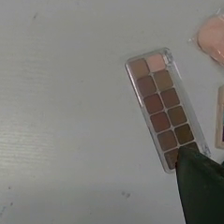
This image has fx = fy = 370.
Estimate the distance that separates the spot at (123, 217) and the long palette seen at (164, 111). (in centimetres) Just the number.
12.1
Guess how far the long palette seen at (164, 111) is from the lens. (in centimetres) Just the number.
40.5
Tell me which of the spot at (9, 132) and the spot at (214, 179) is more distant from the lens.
spot at (9, 132)
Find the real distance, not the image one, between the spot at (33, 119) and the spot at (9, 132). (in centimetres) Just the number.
2.7
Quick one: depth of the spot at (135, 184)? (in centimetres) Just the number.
38.6
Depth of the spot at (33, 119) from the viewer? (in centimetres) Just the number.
37.5
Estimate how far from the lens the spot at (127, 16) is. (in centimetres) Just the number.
41.7
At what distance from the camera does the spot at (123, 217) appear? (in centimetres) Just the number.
37.8
